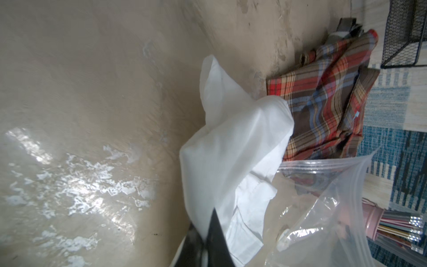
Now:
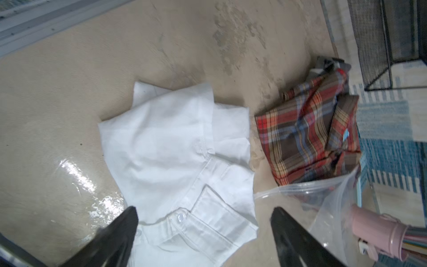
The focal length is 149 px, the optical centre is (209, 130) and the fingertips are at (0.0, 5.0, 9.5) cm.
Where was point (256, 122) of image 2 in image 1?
[267, 88]
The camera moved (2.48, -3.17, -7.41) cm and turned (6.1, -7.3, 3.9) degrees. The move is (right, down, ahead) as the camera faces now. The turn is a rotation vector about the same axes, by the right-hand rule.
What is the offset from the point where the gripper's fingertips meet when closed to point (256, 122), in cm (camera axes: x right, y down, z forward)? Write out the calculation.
In image 1: (267, 88)
Lens distortion: small
Corrected for the turn = (267, 88) rotated by (-6.1, 7.3, -3.9) degrees = (286, 98)
Parallax in x = 286 - 256 = 30 px
Pixels from centre = 286 - 209 = 77 px
Depth = (focal length × move right - pixels from centre × move ahead) / parallax = (149 × 2.48 - 77 × (-7.41)) / 30 = (369.52 - (-570.57)) / 30 = 940.09 / 30 = 31.3 cm
Right of the camera ≈ 10.0 cm
Down from the camera ≈ -1.5 cm
Offset = (right, down, depth) - fingertips = (10.0, -1.5, 31.3) - (0.0, 5.0, 9.5) = (10.0, -6.5, 21.8) cm
Would closing now pinch that exact spot? no
